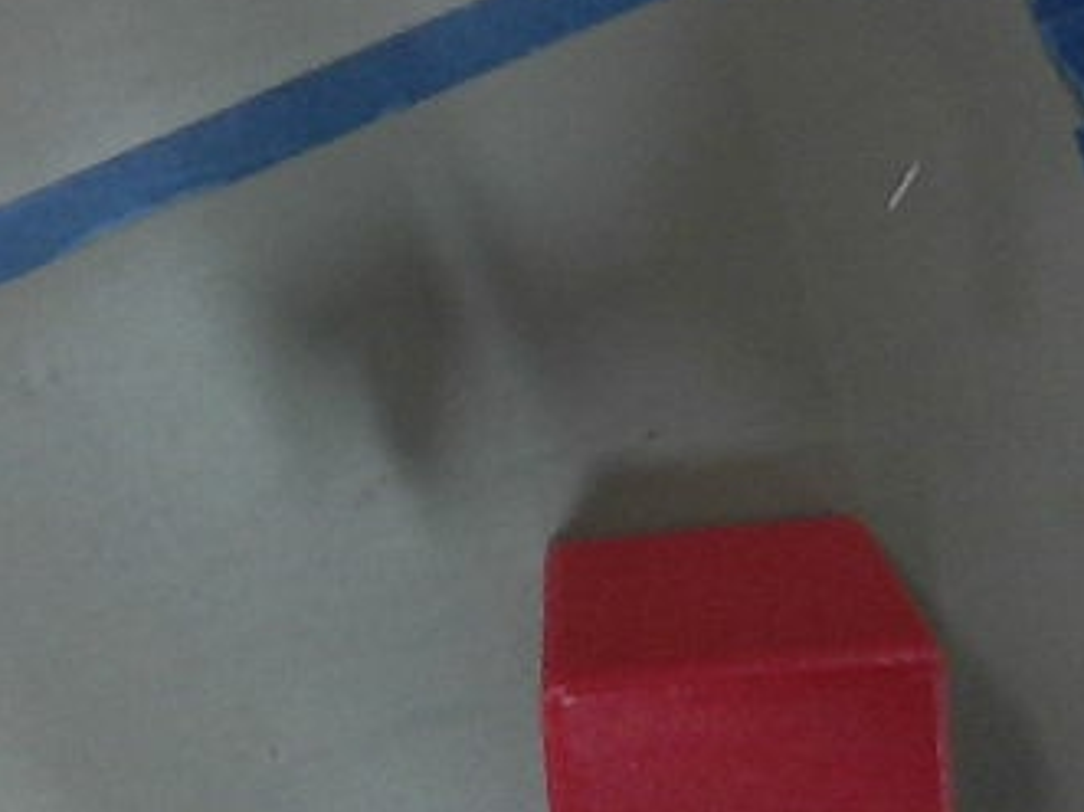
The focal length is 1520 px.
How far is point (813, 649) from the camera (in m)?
0.187
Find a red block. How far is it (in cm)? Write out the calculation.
Location: (741, 676)
Opposite edges: (552, 792), (944, 757)
Apparent span = √((944 - 552)² + (792 - 757)²) = 394 px
True span ≈ 4.8 cm
Depth = focal length · true span / apparent span = 1520 · 4.8 / 394 = 18.5 cm
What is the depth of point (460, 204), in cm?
21.6
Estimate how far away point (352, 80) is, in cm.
21.3
